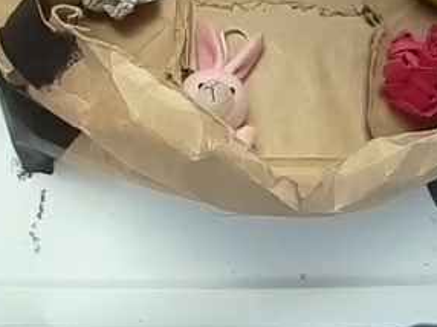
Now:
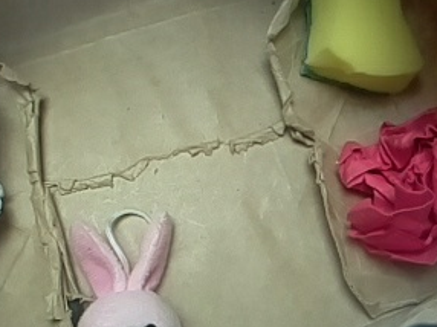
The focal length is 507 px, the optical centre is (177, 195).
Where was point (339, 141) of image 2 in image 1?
[399, 30]
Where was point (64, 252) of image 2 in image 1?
[188, 39]
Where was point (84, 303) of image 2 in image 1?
[191, 72]
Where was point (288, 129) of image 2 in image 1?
[365, 10]
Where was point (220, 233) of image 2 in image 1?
[294, 63]
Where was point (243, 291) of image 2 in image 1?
[296, 105]
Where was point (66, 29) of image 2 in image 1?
out of view
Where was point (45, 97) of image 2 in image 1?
out of view
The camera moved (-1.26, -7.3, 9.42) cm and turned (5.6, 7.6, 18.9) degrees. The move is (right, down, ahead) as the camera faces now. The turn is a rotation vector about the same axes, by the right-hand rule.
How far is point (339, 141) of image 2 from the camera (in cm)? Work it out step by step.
In image 1: (399, 30)
Lens distortion: too large to triangulate
Depth by eye ≈ 21.5 cm
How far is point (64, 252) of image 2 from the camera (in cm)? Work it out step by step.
In image 1: (188, 39)
Lens distortion: small
With the camera's turn undone = (188, 39) rotated by (-5.6, -7.6, -18.9) degrees = (80, 105)
Parallax in y = 105 - 252 = -147 px
Pixels from centre = 105 - 195 = -90 px
Depth = (focal length * move down - pixels from centre * move ahead) / parallax = (507 * (-7.3) - (-90) * 9.42) / (-147) = (-3701.1 - (-847.8)) / (-147) = -2853.3 / (-147) = 19.4 cm
